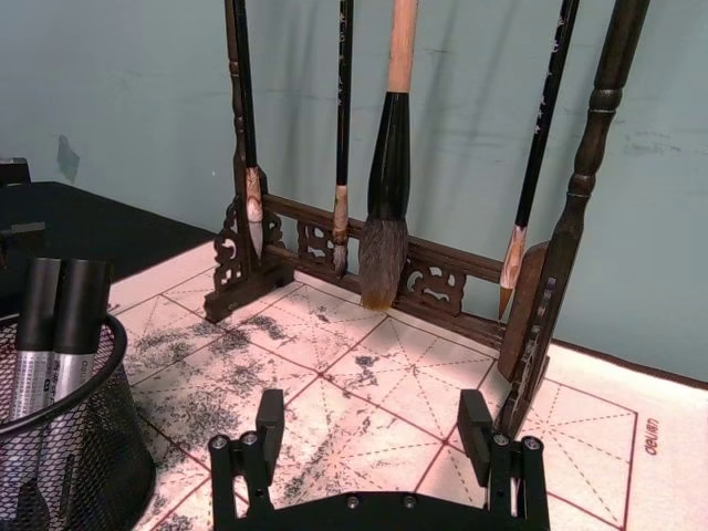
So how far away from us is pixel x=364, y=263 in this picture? That's 27.9 centimeters.
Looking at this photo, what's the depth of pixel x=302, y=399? Depth: 29.8 centimeters.
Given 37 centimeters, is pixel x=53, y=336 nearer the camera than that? yes
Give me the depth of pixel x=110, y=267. 20.5 centimeters, roughly.
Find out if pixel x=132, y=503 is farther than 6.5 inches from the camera yes
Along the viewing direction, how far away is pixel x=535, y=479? 12.2 centimeters, roughly.
